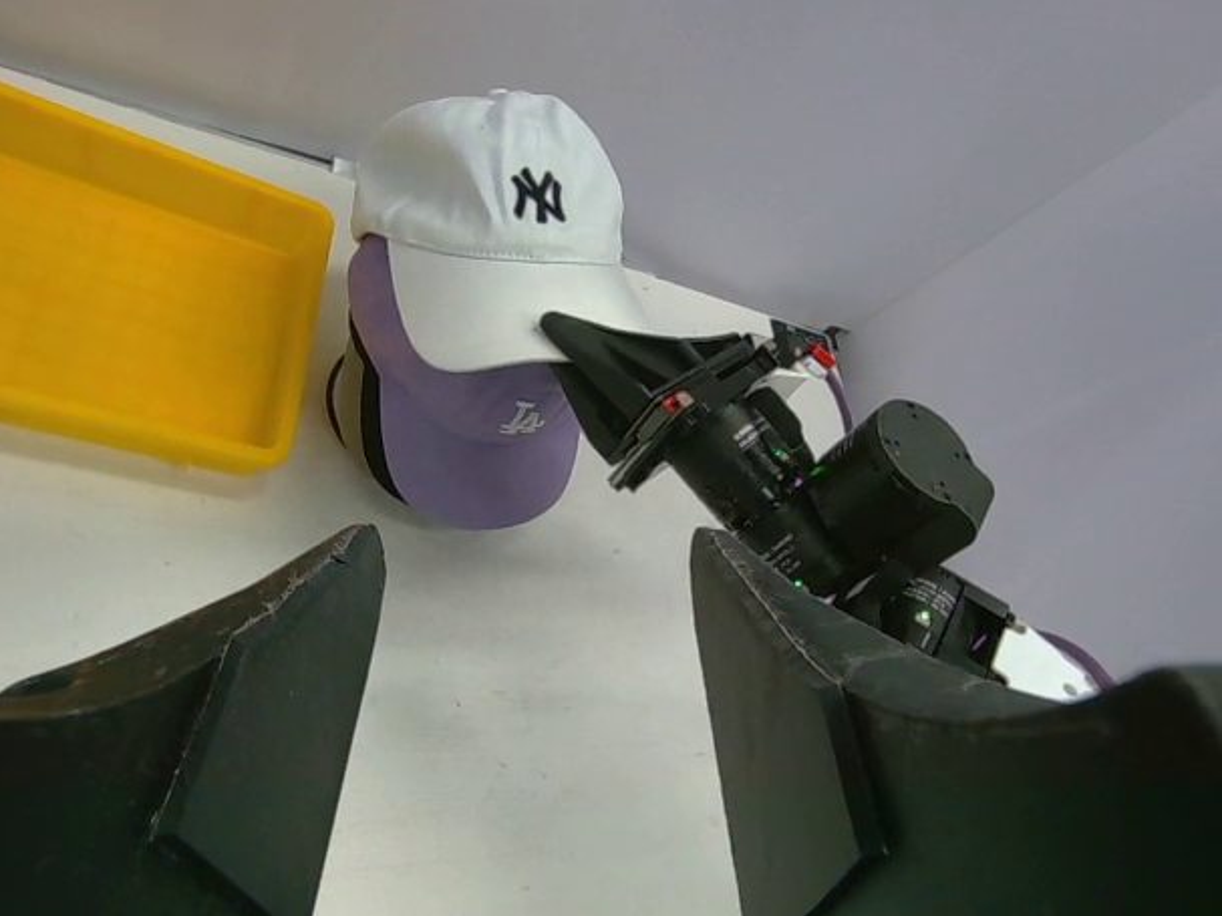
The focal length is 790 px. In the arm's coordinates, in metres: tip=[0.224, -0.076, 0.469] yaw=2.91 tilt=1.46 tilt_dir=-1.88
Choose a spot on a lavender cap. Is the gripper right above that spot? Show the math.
Lavender cap: at (468, 439)
Where the gripper would land: (163, 815)
Offset right in the picture ≈ 0.124 m
Offset up in the picture ≈ 0.241 m
Picture right, in the arm's axes = (cos(yaw), sin(yaw)) = (cos(2.91), sin(2.91)) = (-0.973, 0.230)
Picture up, in the arm's axes = (-sin(yaw), cos(yaw)) = (-0.230, -0.973)
Move = offset right × picture right + offset up × picture up = 0.124 × (-0.973, 0.230) + 0.241 × (-0.230, -0.973) = (-0.176, -0.206) m
New position = tip + move = (0.224, -0.076) + (-0.176, -0.206) = (0.048, -0.282) m
Distance to move = √((-0.176)² + (-0.206)²) = 0.271 m
Lined up (within 0.02 m)? 0.271 ≥ 0.02, so no
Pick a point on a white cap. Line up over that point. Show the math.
White cap: at (488, 190)
Where the gripper would land: (163, 815)
Offset right in the picture ≈ 0.060 m
Offset up in the picture ≈ 0.316 m
Picture right, in the arm's axes = (cos(yaw), sin(yaw)) = (cos(2.91), sin(2.91)) = (-0.973, 0.230)
Picture up, in the arm's axes = (-sin(yaw), cos(yaw)) = (-0.230, -0.973)
Move = offset right × picture right + offset up × picture up = 0.060 × (-0.973, 0.230) + 0.316 × (-0.230, -0.973) = (-0.131, -0.294) m
New position = tip + move = (0.224, -0.076) + (-0.131, -0.294) = (0.093, -0.370) m
Distance to move = √((-0.131)² + (-0.294)²) = 0.322 m
Lined up to begin with (within 0.02 m)? 0.322 ≥ 0.02, so no
